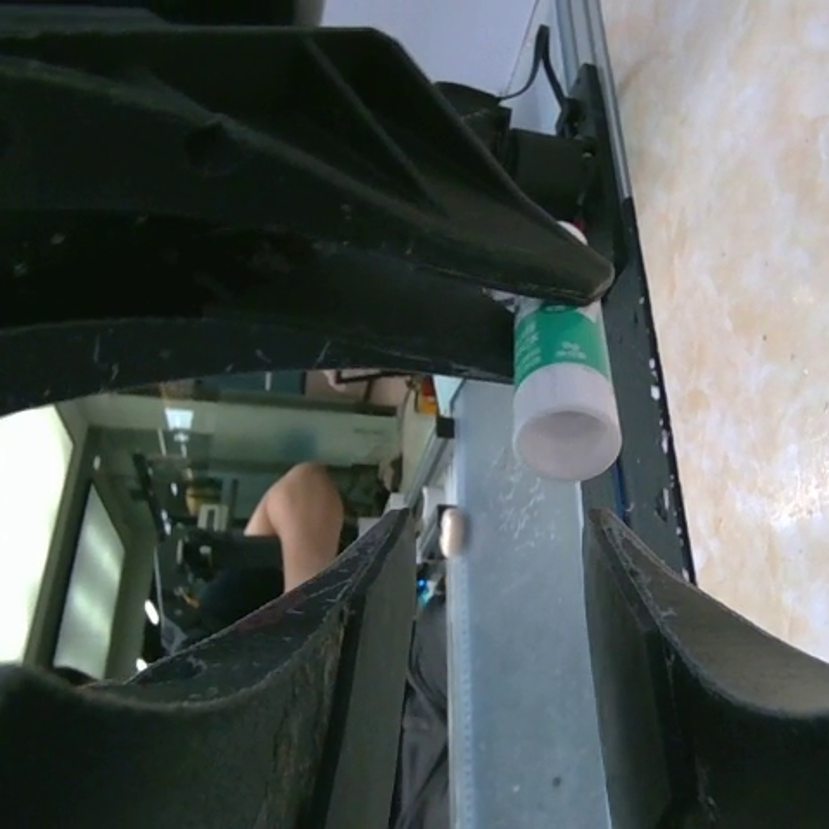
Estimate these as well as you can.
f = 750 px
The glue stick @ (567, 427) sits 2.8 cm from the gripper's fingertips.
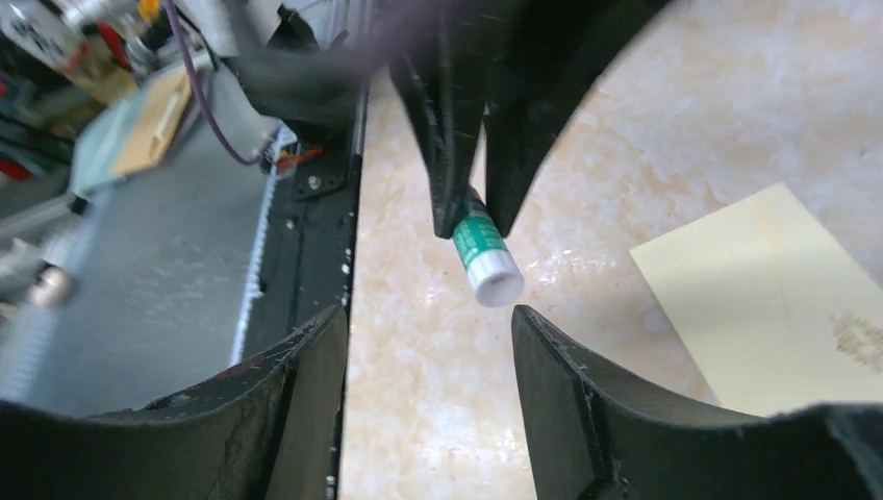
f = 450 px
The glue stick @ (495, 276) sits 3.0 cm from the gripper's fingertips.
